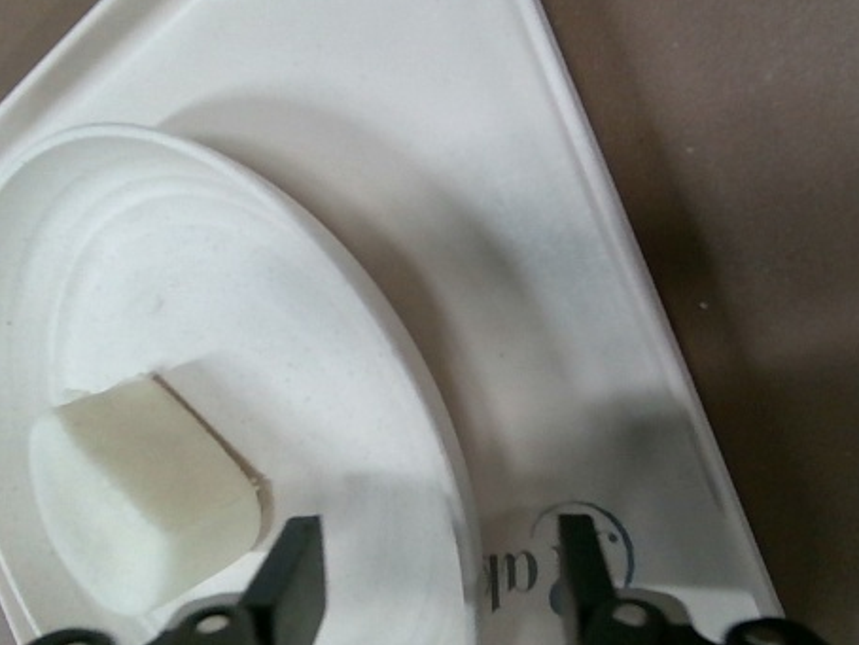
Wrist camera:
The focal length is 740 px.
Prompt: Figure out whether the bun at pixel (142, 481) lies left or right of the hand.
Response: left

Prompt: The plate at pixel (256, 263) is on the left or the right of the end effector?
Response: left

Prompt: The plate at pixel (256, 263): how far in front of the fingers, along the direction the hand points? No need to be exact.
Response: 4 cm

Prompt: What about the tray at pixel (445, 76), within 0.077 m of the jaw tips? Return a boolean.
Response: false

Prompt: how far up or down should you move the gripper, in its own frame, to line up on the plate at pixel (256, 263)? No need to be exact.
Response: up: 6 cm

